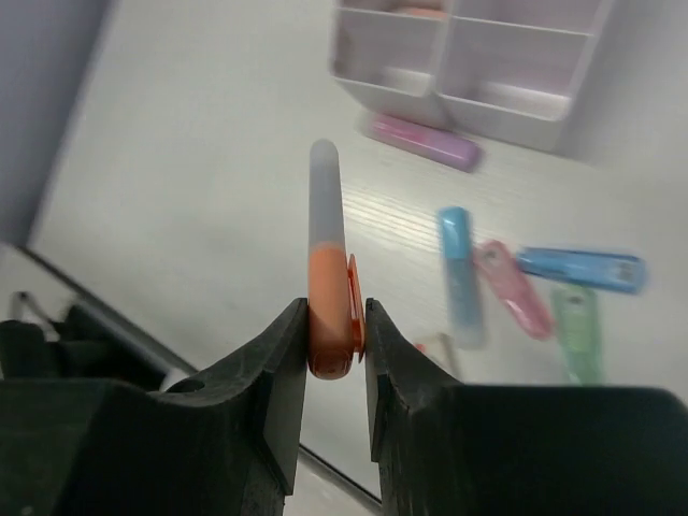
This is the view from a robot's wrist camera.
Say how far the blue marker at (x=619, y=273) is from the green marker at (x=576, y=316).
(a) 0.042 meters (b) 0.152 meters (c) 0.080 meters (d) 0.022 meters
a
